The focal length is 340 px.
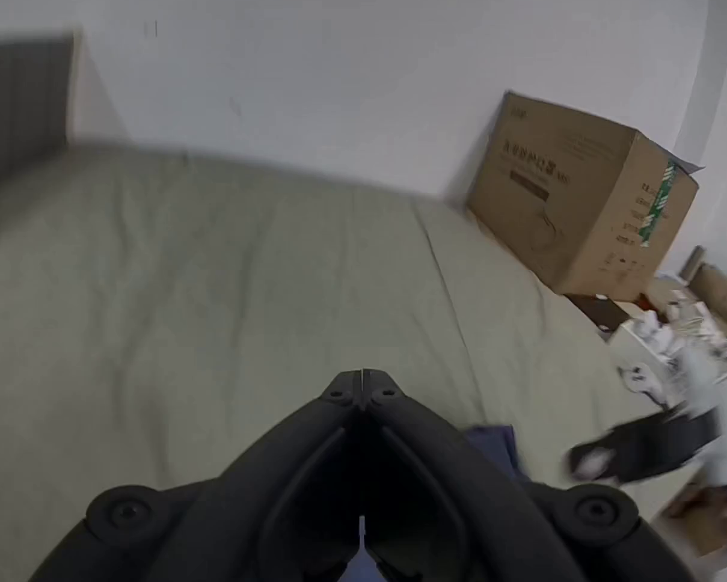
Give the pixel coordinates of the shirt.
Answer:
[492,438]

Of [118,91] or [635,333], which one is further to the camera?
[118,91]

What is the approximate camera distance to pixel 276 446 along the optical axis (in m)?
0.077

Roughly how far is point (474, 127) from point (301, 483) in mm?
1311

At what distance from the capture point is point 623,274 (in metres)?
0.900

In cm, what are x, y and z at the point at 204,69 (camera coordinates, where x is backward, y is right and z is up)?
(-81.3, -49.4, 65.6)

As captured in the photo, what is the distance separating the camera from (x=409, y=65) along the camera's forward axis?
3.097 ft

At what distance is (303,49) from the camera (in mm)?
848

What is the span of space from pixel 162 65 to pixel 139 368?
0.953 metres

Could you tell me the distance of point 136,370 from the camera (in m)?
0.330

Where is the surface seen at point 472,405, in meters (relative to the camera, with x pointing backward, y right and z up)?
(-0.452, 0.151, -0.164)

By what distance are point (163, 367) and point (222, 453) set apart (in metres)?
0.125

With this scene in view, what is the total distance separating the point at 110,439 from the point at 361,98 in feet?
3.577

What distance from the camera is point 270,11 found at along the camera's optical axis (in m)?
0.751

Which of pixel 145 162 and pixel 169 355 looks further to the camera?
pixel 145 162

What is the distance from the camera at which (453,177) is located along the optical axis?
4.071ft

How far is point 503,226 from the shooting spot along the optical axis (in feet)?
3.589

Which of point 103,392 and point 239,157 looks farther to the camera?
point 239,157
